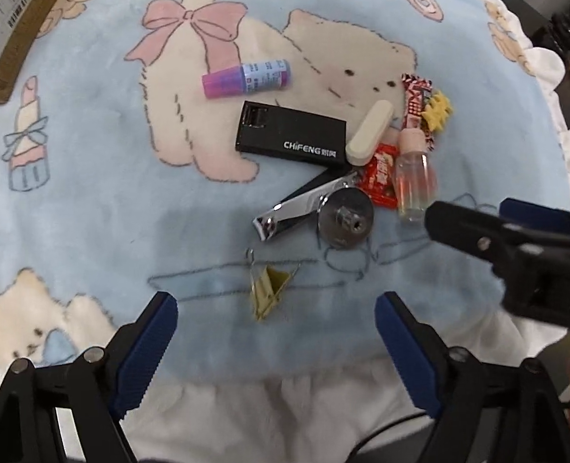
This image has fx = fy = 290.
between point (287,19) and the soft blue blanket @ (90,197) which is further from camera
Point (287,19).
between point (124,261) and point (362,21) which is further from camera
Point (362,21).
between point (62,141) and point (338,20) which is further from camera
Point (338,20).
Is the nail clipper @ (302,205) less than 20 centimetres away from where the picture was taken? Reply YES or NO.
YES.
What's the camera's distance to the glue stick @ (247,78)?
16.0 centimetres.
